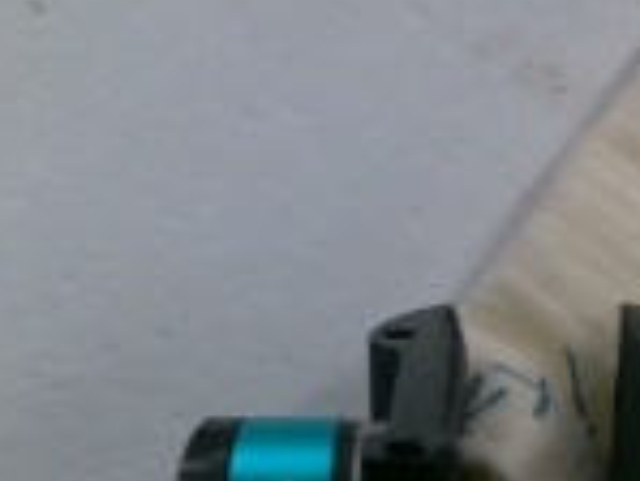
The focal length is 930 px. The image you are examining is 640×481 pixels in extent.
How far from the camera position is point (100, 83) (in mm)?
136

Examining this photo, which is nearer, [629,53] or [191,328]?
[191,328]

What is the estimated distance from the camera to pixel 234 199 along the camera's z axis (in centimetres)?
12.7

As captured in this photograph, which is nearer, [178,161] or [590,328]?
[590,328]

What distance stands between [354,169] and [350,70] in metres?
0.02

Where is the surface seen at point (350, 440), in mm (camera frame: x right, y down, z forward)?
(3, 18, 81)

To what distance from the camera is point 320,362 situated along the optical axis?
0.11 meters

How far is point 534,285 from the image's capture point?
103 mm

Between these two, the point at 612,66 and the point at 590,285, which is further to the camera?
the point at 612,66

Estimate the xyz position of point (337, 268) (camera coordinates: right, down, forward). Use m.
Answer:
(0.003, 0.004, 0.121)

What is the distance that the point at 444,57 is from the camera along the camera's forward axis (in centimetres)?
14.1

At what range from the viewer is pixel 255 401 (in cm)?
11.1

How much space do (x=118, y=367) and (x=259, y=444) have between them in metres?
0.04

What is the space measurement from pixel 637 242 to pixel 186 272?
5.6cm

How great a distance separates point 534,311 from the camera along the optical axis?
0.331 feet

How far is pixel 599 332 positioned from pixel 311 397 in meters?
0.04

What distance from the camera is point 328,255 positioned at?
4.81 inches

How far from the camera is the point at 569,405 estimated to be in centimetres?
9.5

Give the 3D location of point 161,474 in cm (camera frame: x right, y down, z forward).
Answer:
(-1.8, 2.7, 10.6)
